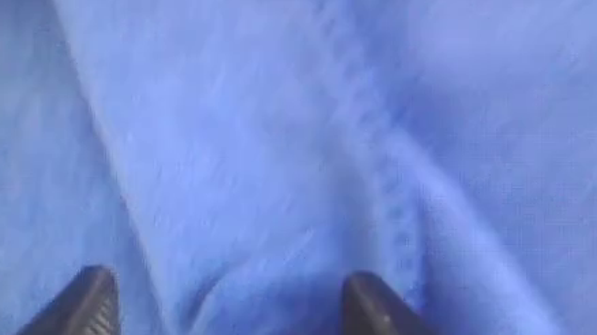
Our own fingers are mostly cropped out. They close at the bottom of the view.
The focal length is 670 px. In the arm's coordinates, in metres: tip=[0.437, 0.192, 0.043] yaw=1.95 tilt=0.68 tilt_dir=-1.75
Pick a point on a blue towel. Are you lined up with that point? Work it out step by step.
Blue towel: pixel (236, 76)
Where the gripper would land if it went straight down: (285, 296)
Error right in the image ≈ -0.019 m
Error up in the image ≈ 0.046 m
Image right, in the arm's axes = (cos(yaw), sin(yaw)) = (cos(1.95), sin(1.95)) = (-0.370, 0.929)
Image up, in the arm's axes = (-sin(yaw), cos(yaw)) = (-0.929, -0.370)
Move = error right * image right + error up * image up = -0.019 * (-0.370, 0.929) + 0.046 * (-0.929, -0.370) = (-0.036, -0.035) m
New position = tip + move = (0.437, 0.192) + (-0.036, -0.035) = (0.401, 0.157) m
Length of the move = sqrt((-0.036)^2 + (-0.035)^2) = 0.050 m
Lined up (within 0.02 m)? 0.050 >= 0.02, so no
